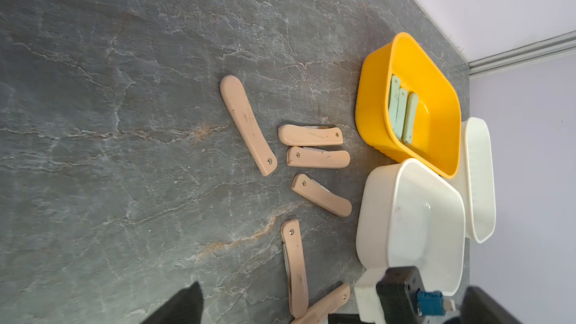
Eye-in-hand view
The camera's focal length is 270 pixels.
forward distance from fingertips along the gripper's pointing direction to the long peach knife at (231, 87) - 0.194 m
L/R of the long peach knife at (231, 87) w.r.t. gripper - left
